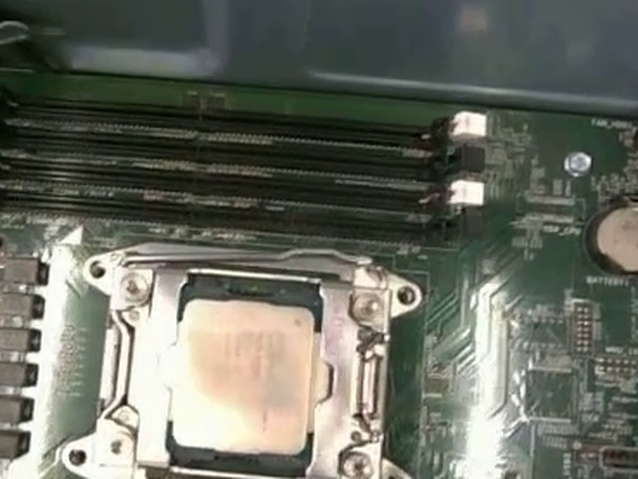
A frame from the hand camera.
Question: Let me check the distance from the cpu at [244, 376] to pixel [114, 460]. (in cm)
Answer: About 4.5 cm

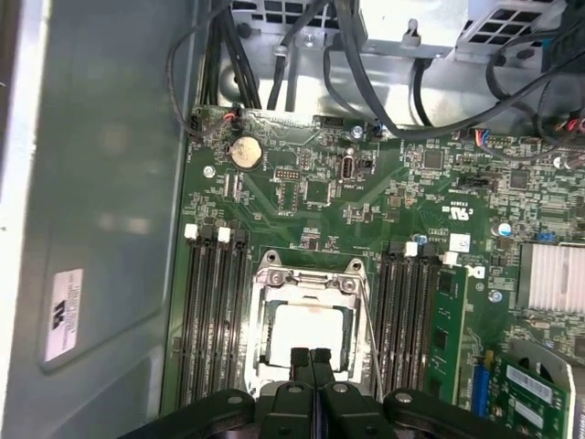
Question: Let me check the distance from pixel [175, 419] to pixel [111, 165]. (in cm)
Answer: About 10.2 cm

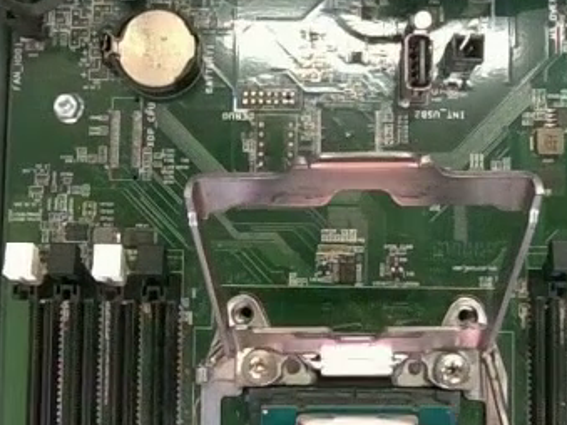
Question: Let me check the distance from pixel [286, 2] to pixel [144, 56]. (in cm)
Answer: About 3.9 cm

